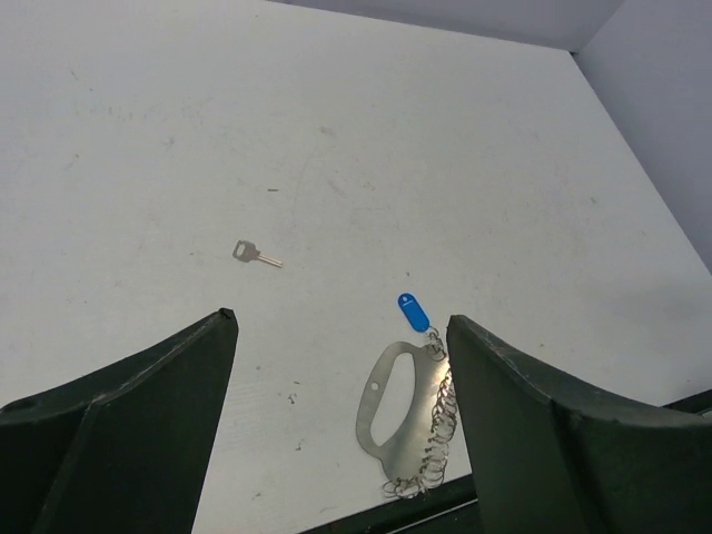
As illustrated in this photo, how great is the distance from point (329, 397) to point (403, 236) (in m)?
0.218

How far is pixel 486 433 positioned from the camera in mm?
103

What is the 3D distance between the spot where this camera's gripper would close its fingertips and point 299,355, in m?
0.287

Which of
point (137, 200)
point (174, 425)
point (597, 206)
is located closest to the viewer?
point (174, 425)

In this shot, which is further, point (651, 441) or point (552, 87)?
point (552, 87)

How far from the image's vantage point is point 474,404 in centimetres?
11.3

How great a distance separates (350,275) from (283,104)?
0.833 ft

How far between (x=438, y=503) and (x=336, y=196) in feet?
1.137

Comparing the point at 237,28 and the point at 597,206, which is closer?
the point at 237,28

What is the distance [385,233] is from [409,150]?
0.151m

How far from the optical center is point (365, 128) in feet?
1.964

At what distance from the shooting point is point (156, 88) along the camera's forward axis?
51.3 cm

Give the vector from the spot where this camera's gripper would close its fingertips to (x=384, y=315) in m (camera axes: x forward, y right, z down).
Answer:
(0.327, 0.038, 0.030)

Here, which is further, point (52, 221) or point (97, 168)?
point (97, 168)

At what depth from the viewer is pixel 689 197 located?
0.785 meters

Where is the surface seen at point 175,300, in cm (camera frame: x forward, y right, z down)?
(40.9, -16.7, 2.7)

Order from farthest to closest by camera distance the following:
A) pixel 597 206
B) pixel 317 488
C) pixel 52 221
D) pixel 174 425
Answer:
pixel 597 206 > pixel 52 221 > pixel 317 488 > pixel 174 425

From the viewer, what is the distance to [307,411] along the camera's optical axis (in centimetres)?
40.5

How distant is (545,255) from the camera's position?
0.605 meters

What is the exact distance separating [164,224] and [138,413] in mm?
392

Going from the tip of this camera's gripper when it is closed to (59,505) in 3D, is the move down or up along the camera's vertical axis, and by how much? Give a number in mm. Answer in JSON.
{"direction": "down", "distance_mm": 18}

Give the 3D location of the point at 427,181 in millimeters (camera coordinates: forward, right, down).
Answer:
(592, 100, -122)

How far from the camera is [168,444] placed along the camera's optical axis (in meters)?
0.098

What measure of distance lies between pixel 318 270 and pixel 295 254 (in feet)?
0.102

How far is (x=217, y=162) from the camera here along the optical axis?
0.494 m

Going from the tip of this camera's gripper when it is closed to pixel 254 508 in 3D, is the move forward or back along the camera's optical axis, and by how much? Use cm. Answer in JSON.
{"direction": "forward", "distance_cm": 20.6}

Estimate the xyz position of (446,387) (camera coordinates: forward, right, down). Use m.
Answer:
(0.461, 0.098, 0.122)
